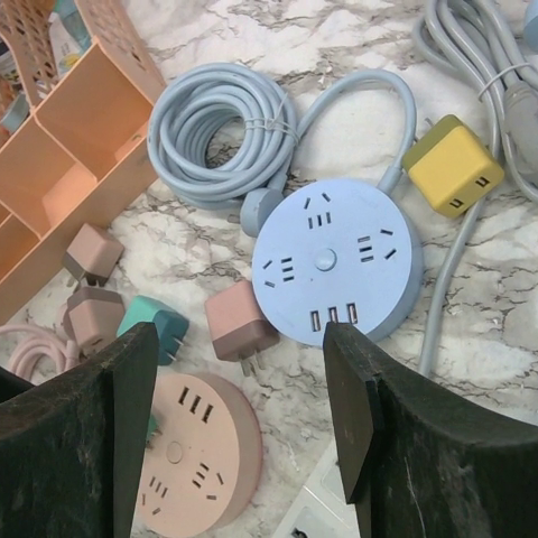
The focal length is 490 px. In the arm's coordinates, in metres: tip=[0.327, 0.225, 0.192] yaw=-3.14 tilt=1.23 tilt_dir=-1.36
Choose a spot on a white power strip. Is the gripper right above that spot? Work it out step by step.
White power strip: at (322, 516)
Where the gripper would land: (399, 374)
Offset right in the image ≈ -0.042 m
Offset up in the image ≈ -0.078 m
Image right, in the arm's axes = (cos(yaw), sin(yaw)) = (cos(-3.14), sin(-3.14)) = (-1.000, -0.002)
Image up, in the arm's axes = (-sin(yaw), cos(yaw)) = (0.002, -1.000)
Move = offset right · image right + offset up · image up = -0.042 · (-1.000, -0.002) + (-0.078) · (0.002, -1.000) = (0.042, 0.078) m
Goal = tip + move = (0.327, 0.225) + (0.042, 0.078) = (0.369, 0.303) m
Distance to move = √(0.042² + 0.078²) = 0.089 m
Lined up (within 0.02 m)? 0.089 ≥ 0.02, so no
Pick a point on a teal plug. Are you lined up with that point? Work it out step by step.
Teal plug: at (150, 308)
Where the gripper would land: (399, 374)
Offset right in the image ≈ -0.177 m
Offset up in the image ≈ 0.057 m
Image right, in the arm's axes = (cos(yaw), sin(yaw)) = (cos(-3.14), sin(-3.14)) = (-1.000, -0.002)
Image up, in the arm's axes = (-sin(yaw), cos(yaw)) = (0.002, -1.000)
Move = offset right · image right + offset up · image up = -0.177 · (-1.000, -0.002) + 0.057 · (0.002, -1.000) = (0.177, -0.057) m
Goal = tip + move = (0.327, 0.225) + (0.177, -0.057) = (0.504, 0.168) m
Distance to move = √(0.177² + (-0.057)²) = 0.186 m
Lined up (within 0.02 m)? 0.186 ≥ 0.02, so no
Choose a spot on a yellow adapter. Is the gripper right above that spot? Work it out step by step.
Yellow adapter: at (454, 170)
Where the gripper would land: (399, 374)
Offset right in the image ≈ 0.052 m
Offset up in the image ≈ 0.106 m
Image right, in the arm's axes = (cos(yaw), sin(yaw)) = (cos(-3.14), sin(-3.14)) = (-1.000, -0.002)
Image up, in the arm's axes = (-sin(yaw), cos(yaw)) = (0.002, -1.000)
Move = offset right · image right + offset up · image up = 0.052 · (-1.000, -0.002) + 0.106 · (0.002, -1.000) = (-0.052, -0.106) m
Goal = tip + move = (0.327, 0.225) + (-0.052, -0.106) = (0.275, 0.119) m
Distance to move = √((-0.052)² + (-0.106)²) = 0.118 m
Lined up (within 0.02 m)? 0.118 ≥ 0.02, so no
